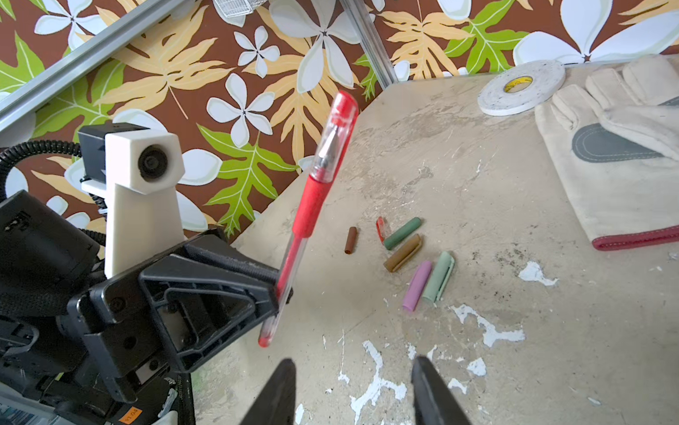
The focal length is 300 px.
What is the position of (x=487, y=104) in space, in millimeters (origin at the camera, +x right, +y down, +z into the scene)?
(241, -163, 470)

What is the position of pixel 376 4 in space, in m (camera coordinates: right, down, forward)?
(0.089, -0.461, 0.697)

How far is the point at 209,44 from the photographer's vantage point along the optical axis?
2.012 ft

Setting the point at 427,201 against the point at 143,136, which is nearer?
the point at 143,136

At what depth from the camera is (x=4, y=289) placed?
7.72 inches

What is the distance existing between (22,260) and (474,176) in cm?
44.1

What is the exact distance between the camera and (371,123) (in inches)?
27.28

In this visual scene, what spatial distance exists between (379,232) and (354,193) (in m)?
0.134

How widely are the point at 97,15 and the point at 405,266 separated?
0.645 metres

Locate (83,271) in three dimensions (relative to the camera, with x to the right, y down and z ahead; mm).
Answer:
(-181, 38, 219)

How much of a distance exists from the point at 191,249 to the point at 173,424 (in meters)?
0.318

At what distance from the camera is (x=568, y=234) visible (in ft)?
0.923

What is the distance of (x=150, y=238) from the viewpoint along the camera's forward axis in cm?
19.9

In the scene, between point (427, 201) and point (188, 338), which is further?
point (427, 201)

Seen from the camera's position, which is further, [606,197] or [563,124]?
[563,124]

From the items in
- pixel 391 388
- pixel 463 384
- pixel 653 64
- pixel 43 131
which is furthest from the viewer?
pixel 43 131

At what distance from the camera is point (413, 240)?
14.71 inches

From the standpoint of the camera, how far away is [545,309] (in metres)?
0.252

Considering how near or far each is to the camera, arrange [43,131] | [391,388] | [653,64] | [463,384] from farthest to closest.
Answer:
[43,131]
[653,64]
[391,388]
[463,384]

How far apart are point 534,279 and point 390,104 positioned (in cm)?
53.0

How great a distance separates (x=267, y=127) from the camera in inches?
28.18

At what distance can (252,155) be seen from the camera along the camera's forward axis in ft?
2.345

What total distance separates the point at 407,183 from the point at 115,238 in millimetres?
382
